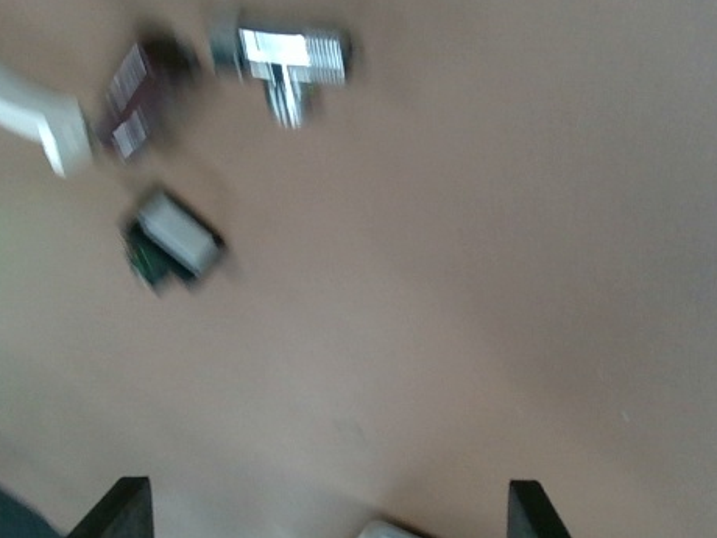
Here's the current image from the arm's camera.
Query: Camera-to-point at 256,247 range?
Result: 346 mm
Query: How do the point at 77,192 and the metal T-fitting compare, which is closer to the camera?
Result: the metal T-fitting
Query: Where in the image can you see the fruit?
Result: I can't tell, because I don't see any fruit.
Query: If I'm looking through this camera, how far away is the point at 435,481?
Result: 436 mm
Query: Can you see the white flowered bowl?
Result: no
